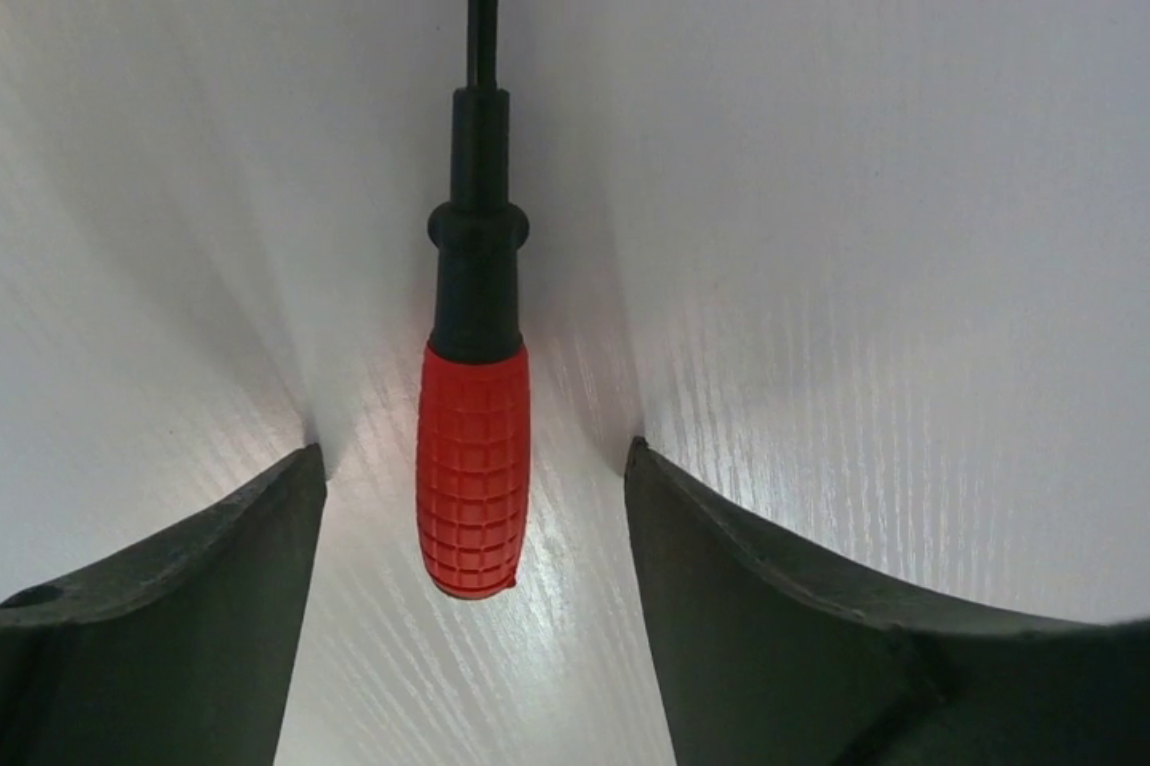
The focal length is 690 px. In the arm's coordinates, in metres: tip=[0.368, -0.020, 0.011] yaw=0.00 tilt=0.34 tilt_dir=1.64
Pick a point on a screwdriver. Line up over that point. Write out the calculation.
Screwdriver: at (473, 511)
Going straight down, the gripper lands at: (470, 464)
Gap right in the image ≈ 0.001 m
Gap up in the image ≈ 0.007 m (as if seen from straight overhead; perspective puts the point's pixel below the landing spot)
Image right, in the arm's axes = (cos(yaw), sin(yaw)) = (cos(0.00), sin(0.00)) = (1.000, 0.000)
Image up, in the arm's axes = (-sin(yaw), cos(yaw)) = (0.000, 1.000)
Move = gap right · image right + gap up · image up = 0.001 · (1.000, 0.000) + 0.007 · (0.000, 1.000) = (0.001, 0.007) m
Goal = tip + move = (0.368, -0.020) + (0.001, 0.007) = (0.369, -0.013) m
Distance to move = √(0.001² + 0.007²) = 0.007 m
Already lined up (within 0.02 m)? 0.007 < 0.02, so yes
